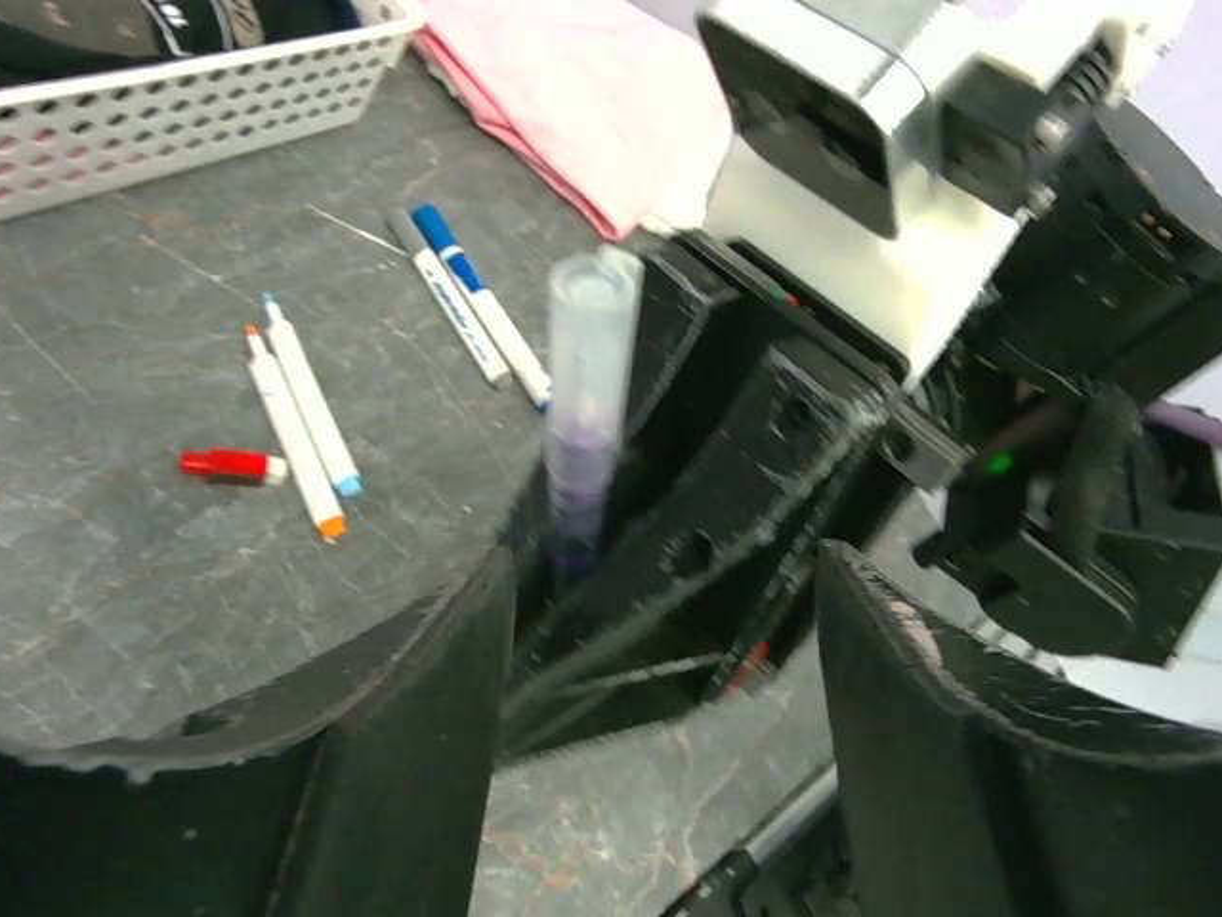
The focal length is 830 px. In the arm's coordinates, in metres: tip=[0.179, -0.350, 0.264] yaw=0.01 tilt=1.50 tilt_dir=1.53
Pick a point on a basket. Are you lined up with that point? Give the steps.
Basket: pixel (83, 134)
Where the gripper would land if lowered vertically: (634, 584)
Gap right in the image ≈ -0.157 m
Gap up in the image ≈ 0.235 m
Image right, in the arm's axes = (cos(yaw), sin(yaw)) = (cos(0.01), sin(0.01)) = (1.000, 0.010)
Image up, in the arm's axes = (-sin(yaw), cos(yaw)) = (-0.010, 1.000)
Move = gap right · image right + gap up · image up = -0.157 · (1.000, 0.010) + 0.235 · (-0.010, 1.000) = (-0.159, 0.233) m
New position = tip + move = (0.179, -0.350) + (-0.159, 0.233) = (0.020, -0.117) m
Distance to move = √((-0.159)² + 0.233²) = 0.282 m
Lined up (within 0.02 m)? 0.282 ≥ 0.02, so no
